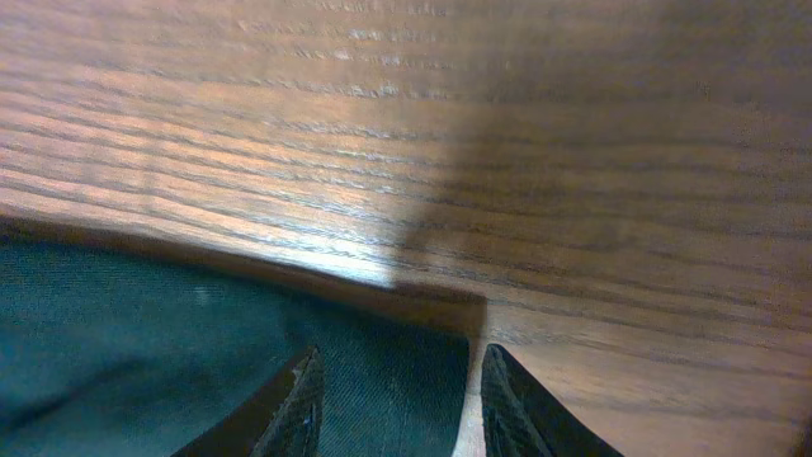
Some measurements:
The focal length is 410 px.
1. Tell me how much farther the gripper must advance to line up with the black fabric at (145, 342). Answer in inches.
Looks like 1.4 in.
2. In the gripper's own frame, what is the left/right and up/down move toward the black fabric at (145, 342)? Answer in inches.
Shift 3.4 in left and 0.8 in down.
